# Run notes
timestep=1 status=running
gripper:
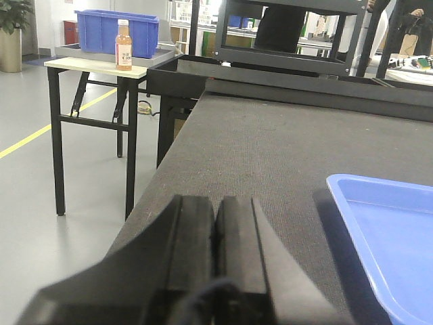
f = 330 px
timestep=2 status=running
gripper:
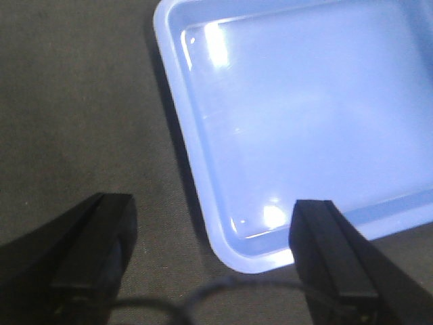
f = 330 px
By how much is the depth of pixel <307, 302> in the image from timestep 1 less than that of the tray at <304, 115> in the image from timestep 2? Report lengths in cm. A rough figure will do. 28 cm.
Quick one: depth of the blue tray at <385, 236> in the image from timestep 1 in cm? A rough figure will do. ~39 cm.
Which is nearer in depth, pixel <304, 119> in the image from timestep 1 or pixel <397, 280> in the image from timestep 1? Pixel <397, 280> in the image from timestep 1.
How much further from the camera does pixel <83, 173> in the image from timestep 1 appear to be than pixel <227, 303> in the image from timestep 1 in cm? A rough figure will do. ~211 cm.
